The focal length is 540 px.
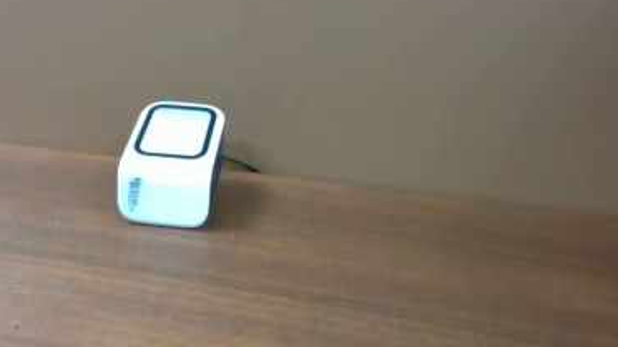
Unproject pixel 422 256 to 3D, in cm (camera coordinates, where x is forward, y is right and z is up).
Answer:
(50.4, 10.3, -7.7)

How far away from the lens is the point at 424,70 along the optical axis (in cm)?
58.9

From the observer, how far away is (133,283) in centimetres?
41.9

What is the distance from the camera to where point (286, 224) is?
1.760 ft

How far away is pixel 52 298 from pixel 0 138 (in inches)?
14.56

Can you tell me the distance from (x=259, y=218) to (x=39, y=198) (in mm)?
231

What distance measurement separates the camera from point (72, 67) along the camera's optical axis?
2.032ft

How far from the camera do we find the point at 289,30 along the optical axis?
0.584 meters

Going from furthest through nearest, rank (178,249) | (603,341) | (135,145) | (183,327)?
1. (135,145)
2. (178,249)
3. (603,341)
4. (183,327)

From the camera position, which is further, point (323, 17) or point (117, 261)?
point (323, 17)

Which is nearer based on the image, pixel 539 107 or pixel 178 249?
pixel 178 249

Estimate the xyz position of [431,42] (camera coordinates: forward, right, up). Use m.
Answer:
(0.578, 0.125, 0.135)

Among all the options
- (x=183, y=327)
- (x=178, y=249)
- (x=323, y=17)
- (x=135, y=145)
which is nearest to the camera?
(x=183, y=327)

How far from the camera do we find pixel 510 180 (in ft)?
2.063

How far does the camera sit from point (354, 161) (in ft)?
2.087

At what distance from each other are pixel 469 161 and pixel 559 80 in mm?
121

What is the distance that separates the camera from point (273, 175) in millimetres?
642

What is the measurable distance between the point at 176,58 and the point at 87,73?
0.375 feet

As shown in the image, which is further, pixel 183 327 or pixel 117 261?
pixel 117 261

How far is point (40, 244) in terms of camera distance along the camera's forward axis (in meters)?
0.456

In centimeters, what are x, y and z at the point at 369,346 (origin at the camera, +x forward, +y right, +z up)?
(38.3, 4.2, -12.2)

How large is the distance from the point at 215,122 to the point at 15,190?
8.98 inches

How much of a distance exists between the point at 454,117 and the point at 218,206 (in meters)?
0.273
